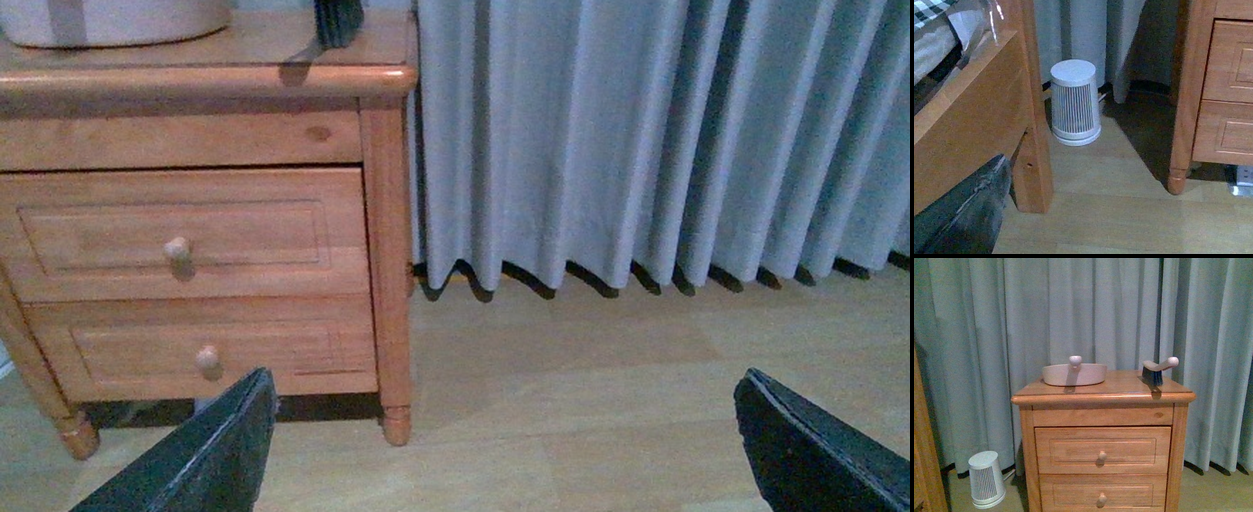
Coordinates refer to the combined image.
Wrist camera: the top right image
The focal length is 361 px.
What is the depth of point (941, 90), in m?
0.351
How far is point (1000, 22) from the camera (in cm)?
49.4
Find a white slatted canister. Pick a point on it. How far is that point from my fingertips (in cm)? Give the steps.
Where the fingertips would meet: pixel (1151, 170), depth ≈ 10.2 cm
White slatted canister: pixel (1074, 104), depth ≈ 87.3 cm
Forward = object depth - fingertip depth = 87.3 - 10.2 = 77.1 cm
Right of the fingertips ≈ -12.0 cm
Down from the fingertips ≈ 0.0 cm
Total distance = √(forward² + right² + down²) = √(77.1² + (-12.0)² + 0.0²) = 78.0 cm
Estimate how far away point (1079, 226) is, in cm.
72.1
